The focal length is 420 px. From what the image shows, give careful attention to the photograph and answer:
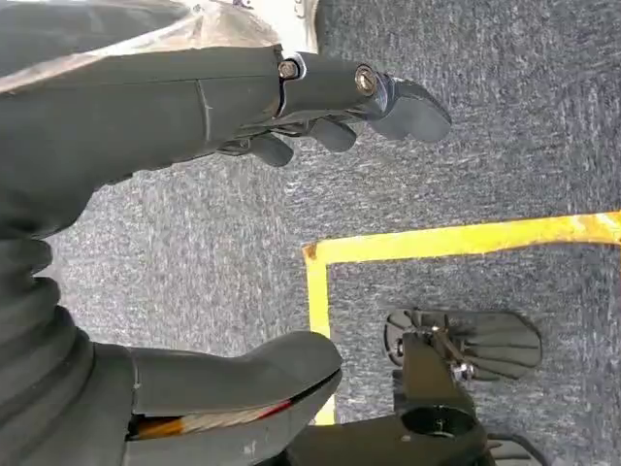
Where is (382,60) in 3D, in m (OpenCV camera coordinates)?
(0.122, -0.290, 0.691)

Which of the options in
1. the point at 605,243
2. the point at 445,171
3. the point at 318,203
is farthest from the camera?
the point at 318,203

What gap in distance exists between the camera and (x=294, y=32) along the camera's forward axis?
752 mm

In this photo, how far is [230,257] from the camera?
0.923 m

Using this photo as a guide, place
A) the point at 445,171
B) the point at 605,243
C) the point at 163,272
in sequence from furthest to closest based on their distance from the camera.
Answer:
the point at 163,272 > the point at 445,171 > the point at 605,243

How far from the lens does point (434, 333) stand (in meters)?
0.591

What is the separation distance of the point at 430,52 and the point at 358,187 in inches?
9.62

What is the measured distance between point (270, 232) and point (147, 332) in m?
0.510

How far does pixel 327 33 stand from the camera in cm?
75.4

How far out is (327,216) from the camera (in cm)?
76.5

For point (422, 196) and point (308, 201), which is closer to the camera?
point (422, 196)

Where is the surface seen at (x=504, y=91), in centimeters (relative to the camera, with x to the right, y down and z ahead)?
(27.9, -20.4, 57.8)

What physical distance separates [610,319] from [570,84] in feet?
1.029

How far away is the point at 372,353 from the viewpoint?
2.334 feet

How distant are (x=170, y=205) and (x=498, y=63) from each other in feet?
2.593

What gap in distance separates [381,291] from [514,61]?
40.4 cm

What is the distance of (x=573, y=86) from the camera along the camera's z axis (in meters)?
0.527

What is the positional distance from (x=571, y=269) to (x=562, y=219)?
0.220ft

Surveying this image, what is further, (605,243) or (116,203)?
(116,203)

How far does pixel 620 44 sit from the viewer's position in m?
0.497

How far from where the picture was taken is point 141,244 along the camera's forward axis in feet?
3.683

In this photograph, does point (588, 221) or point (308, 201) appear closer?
point (588, 221)

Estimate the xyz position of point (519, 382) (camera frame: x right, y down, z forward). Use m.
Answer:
(0.296, 0.212, 0.563)
